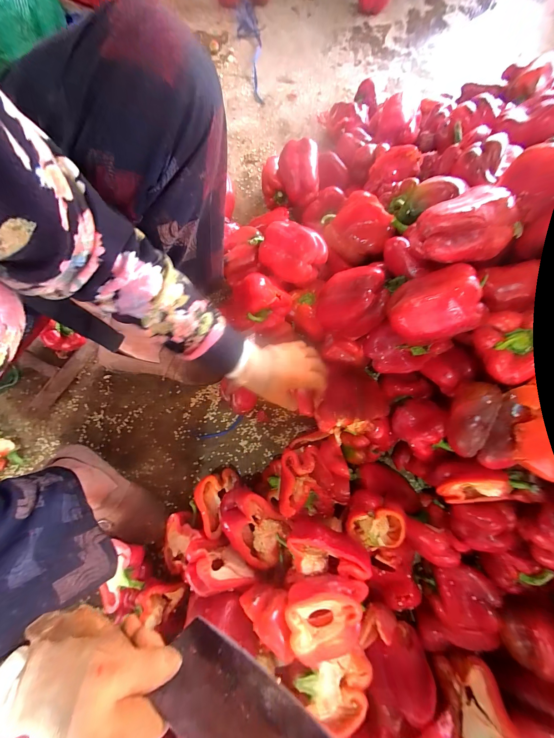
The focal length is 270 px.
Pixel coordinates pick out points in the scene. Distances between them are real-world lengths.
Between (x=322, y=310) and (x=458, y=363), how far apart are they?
22.8 cm

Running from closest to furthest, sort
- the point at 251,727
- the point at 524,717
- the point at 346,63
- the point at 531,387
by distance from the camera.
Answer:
the point at 251,727 < the point at 531,387 < the point at 524,717 < the point at 346,63

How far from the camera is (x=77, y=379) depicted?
21.98 inches

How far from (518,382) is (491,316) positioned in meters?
0.094

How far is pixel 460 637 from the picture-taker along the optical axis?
428 mm

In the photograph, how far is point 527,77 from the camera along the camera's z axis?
67.5 cm

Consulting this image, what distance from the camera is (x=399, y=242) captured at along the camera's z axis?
0.416 m

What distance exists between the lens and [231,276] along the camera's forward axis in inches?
21.08

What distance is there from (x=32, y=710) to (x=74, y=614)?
3.05 inches

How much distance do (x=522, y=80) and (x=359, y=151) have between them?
53.2 centimetres

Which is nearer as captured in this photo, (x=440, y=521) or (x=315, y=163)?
(x=440, y=521)

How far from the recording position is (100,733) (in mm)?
202

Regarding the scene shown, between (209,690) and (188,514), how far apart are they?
10.43 inches

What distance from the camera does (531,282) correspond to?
359 millimetres

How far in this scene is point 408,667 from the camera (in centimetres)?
40.0

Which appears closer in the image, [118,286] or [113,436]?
[118,286]

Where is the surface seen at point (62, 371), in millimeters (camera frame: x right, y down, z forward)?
(-422, 4, 527)

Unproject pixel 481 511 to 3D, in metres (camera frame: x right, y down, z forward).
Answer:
(0.324, 0.224, 0.422)

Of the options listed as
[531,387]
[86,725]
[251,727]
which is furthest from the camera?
[531,387]

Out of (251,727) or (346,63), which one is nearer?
(251,727)

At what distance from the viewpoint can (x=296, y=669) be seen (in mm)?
351

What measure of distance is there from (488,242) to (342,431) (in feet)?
1.113

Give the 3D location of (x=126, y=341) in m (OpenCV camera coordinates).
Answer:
(-0.265, -0.048, 0.470)
